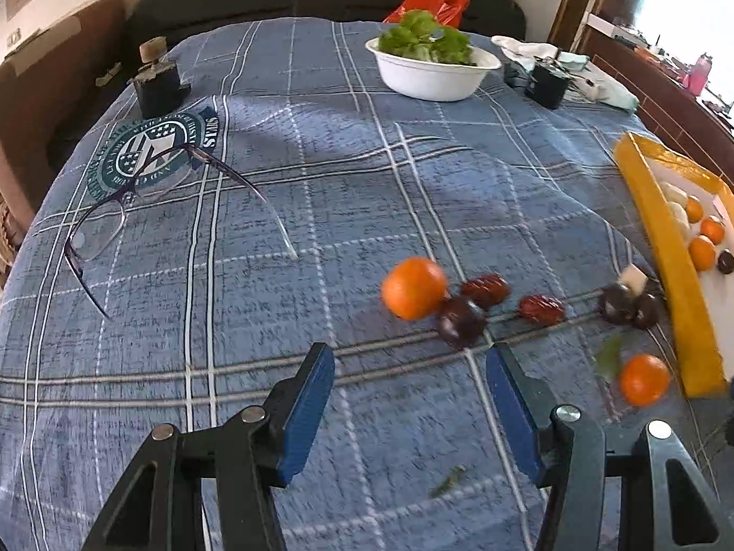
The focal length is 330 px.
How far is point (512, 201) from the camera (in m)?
0.244
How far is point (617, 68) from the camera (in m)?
0.929
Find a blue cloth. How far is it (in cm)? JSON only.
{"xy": [374, 177], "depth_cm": 24.7}
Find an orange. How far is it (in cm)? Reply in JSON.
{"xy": [416, 285], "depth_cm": 16.5}
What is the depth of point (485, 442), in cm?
14.7
